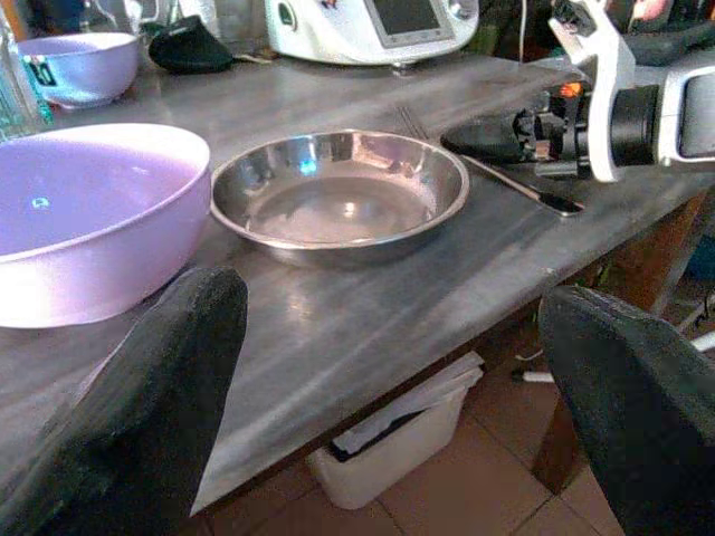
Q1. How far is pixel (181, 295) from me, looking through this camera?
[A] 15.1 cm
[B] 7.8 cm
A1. [B]

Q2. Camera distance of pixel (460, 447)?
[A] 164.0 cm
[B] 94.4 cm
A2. [B]

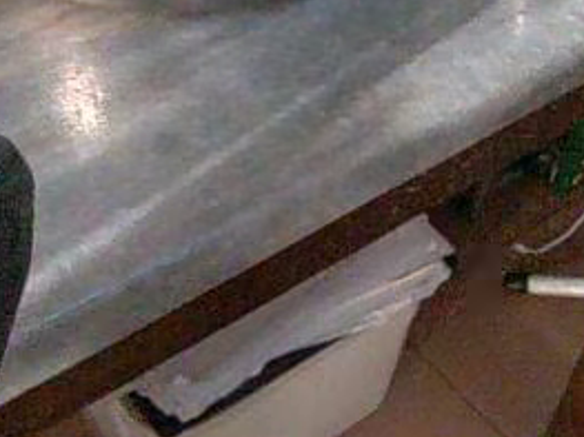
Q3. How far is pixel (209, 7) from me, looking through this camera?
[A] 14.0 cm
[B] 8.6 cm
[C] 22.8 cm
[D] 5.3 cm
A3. [C]

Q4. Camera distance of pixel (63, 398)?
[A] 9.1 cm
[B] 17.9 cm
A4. [B]

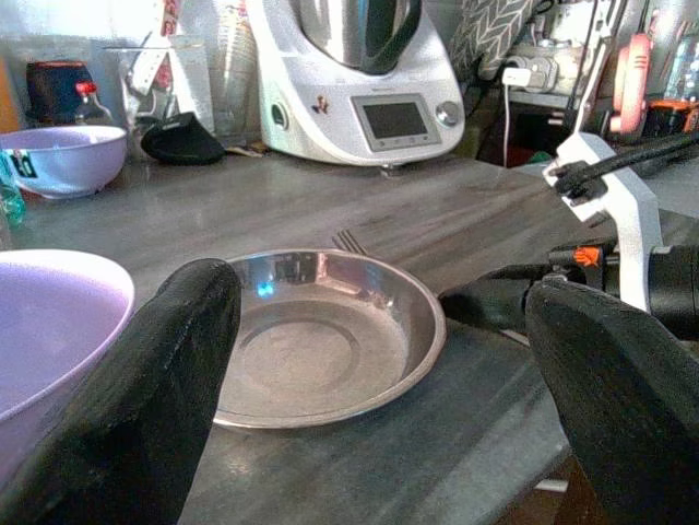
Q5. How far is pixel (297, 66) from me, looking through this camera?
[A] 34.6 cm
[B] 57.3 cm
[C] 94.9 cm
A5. [B]

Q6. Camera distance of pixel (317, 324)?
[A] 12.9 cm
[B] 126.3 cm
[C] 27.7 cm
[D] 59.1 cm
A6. [C]

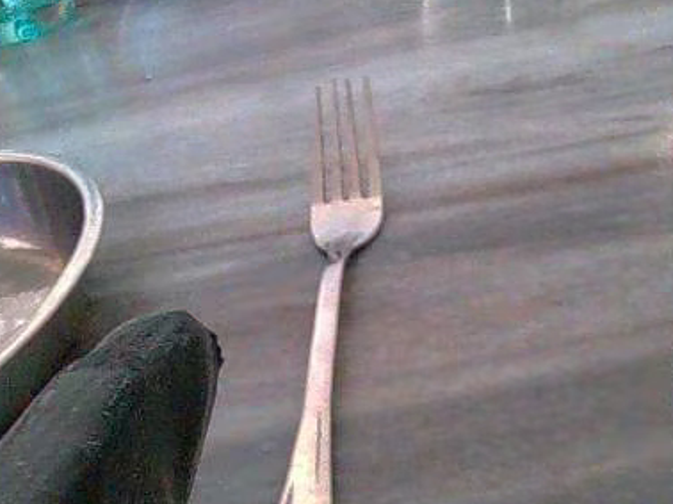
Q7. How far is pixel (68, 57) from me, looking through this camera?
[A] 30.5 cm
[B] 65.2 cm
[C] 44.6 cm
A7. [C]

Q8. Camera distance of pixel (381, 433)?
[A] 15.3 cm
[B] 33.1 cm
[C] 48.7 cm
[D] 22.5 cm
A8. [A]

